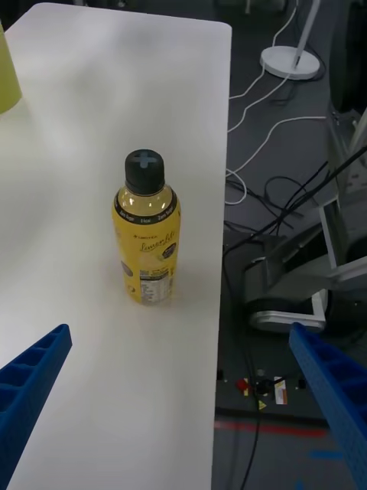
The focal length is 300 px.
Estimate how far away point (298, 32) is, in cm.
269.9
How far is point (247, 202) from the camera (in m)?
1.503
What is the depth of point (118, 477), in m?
0.283
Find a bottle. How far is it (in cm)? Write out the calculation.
Position in the image: (146, 230)
Endpoints: (116, 231), (181, 221)
Apparent size = √((181 - 116)² + (231 - 221)²) = 66 px
Actual size ≈ 5.9 cm
Distance = focal length · actual size / apparent size = 300 · 5.9 / 66 = 26.8 cm
